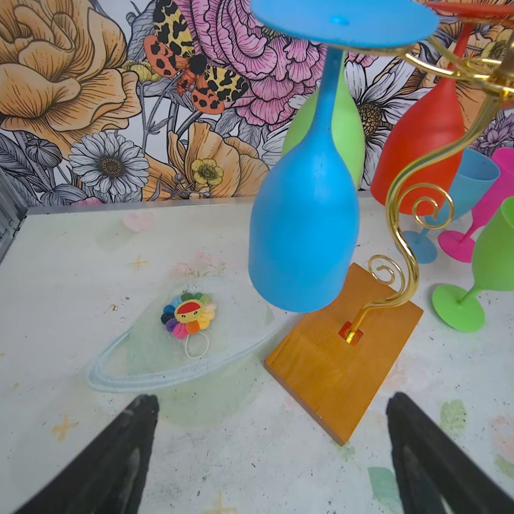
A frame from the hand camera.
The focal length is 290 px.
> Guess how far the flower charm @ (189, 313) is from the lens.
Approximately 39.0 cm.
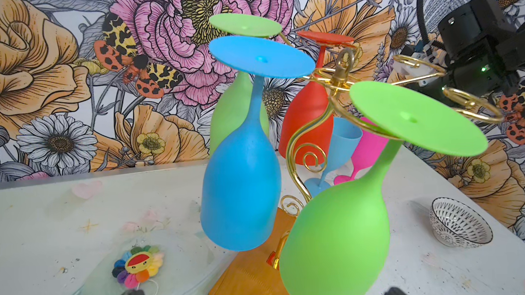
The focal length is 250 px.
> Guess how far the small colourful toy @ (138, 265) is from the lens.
Approximately 38.2 cm.
